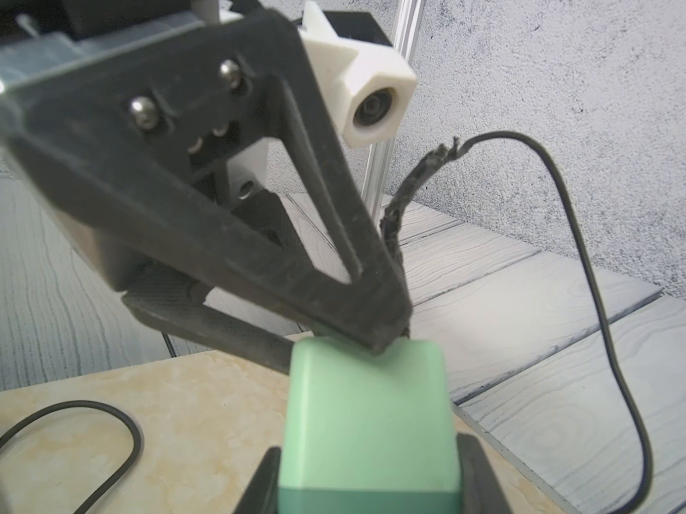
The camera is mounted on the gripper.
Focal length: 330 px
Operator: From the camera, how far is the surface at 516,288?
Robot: 46.7 cm.
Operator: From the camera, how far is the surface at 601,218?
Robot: 39.7 cm.
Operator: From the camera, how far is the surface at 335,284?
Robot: 7.0 cm.
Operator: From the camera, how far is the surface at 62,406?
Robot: 35.0 cm.
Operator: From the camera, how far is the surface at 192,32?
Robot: 7.1 cm.
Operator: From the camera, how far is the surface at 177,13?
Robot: 7.5 cm.
